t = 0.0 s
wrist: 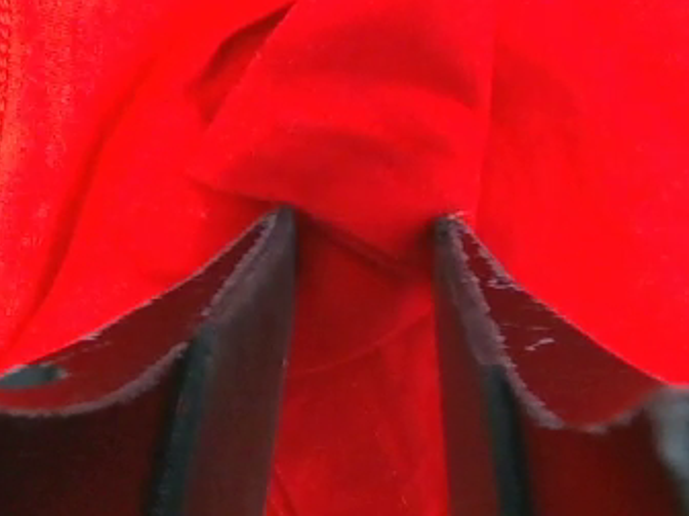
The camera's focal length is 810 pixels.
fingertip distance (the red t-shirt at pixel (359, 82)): 29 millimeters
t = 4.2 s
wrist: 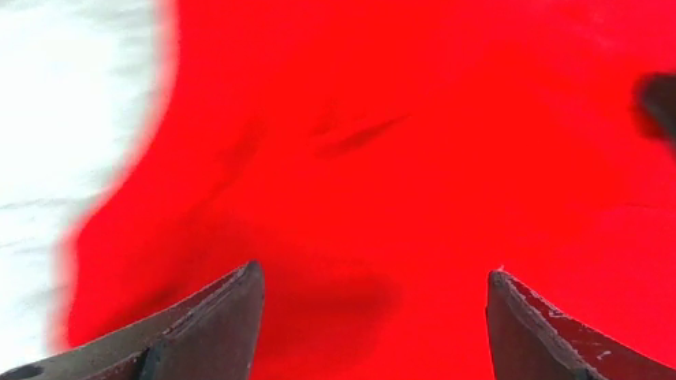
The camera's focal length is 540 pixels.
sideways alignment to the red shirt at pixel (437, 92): 25 millimeters right
